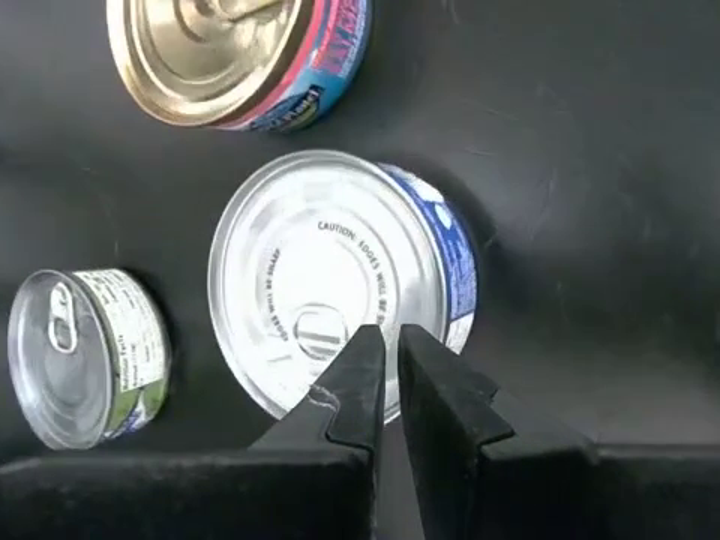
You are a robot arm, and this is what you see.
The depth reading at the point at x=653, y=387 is 5in.
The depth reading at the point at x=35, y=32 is 11in.
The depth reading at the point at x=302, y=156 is 6in.
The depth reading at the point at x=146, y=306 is 9in.
